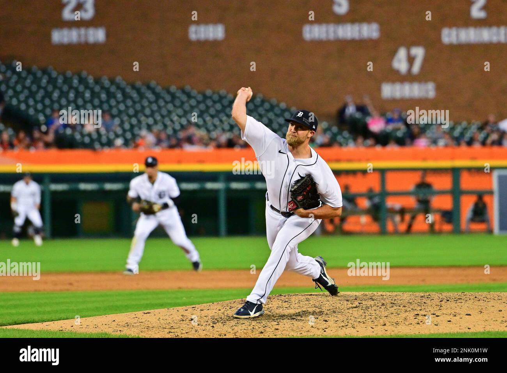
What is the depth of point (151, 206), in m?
12.125
